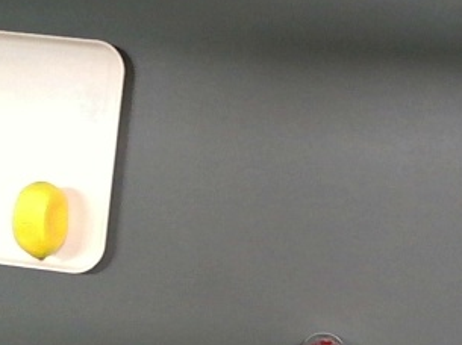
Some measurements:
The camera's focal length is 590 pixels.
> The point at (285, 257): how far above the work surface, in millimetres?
It's 0mm up.
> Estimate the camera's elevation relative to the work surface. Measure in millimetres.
The camera is at 662mm.
